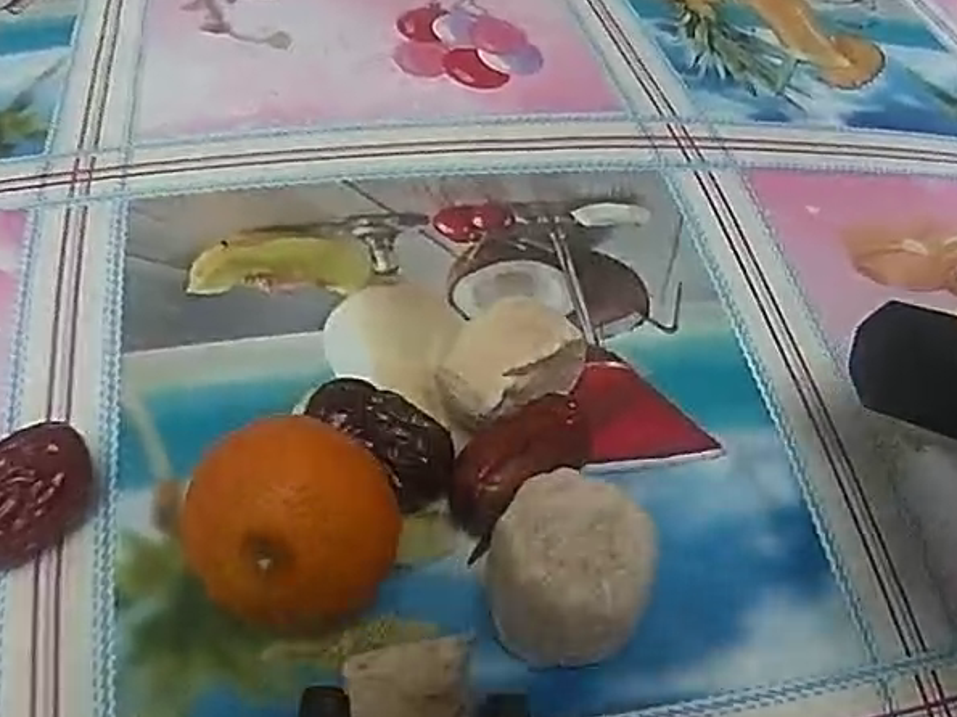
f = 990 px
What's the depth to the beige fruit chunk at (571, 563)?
13.3 centimetres
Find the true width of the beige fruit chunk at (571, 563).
2.3 centimetres
